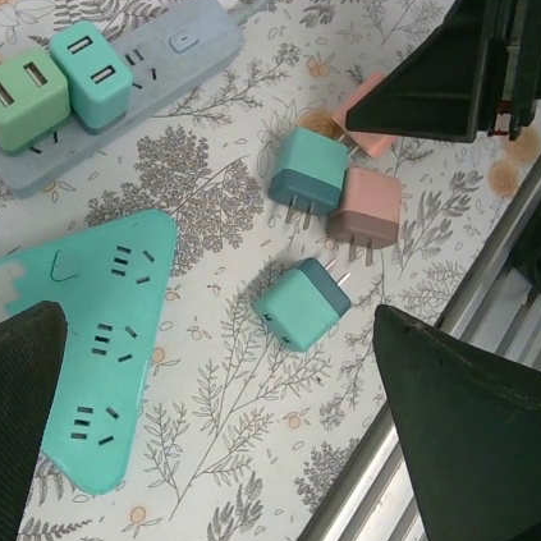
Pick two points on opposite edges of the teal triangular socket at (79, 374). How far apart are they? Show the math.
True size ≈ 12.6 cm
Edges: (37, 246), (117, 485)
Size in pixels = √((117 − 37)² + (485 − 246)²) = 252 px
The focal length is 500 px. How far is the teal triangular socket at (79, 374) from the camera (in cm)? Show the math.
Depth = focal length × true size / size in pixels = 500 × 12.6 / 252 = 25.0 cm
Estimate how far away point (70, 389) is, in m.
0.247
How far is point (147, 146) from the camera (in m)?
0.317
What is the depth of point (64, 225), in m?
0.295
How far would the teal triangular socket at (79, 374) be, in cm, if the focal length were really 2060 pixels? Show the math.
Depth = focal length × true size / size in pixels = 2060 × 12.6 / 252 = 103.0 cm
